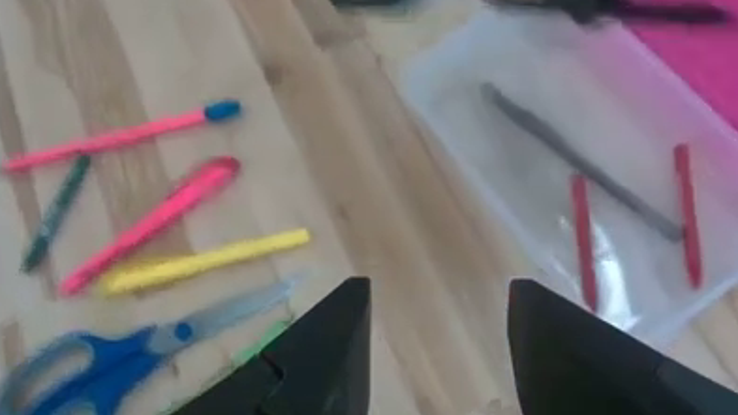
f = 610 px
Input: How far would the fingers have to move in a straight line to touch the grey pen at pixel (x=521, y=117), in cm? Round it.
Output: 31 centimetres
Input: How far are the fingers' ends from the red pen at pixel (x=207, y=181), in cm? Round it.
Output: 32 centimetres
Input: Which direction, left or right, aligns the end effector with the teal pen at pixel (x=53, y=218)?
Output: Left
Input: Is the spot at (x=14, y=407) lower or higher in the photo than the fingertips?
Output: Lower
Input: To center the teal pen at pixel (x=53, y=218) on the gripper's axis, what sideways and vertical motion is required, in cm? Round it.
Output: Left: 23 centimetres; down: 10 centimetres
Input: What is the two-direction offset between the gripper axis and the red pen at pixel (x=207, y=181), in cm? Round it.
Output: Left: 13 centimetres; down: 7 centimetres
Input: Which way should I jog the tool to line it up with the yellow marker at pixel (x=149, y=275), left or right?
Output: Left
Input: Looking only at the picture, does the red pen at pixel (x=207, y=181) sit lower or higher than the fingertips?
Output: Higher
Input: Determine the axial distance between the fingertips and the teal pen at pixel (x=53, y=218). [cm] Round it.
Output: 28 centimetres
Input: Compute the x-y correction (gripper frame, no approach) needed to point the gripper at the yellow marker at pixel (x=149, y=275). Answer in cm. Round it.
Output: Left: 16 centimetres; down: 12 centimetres
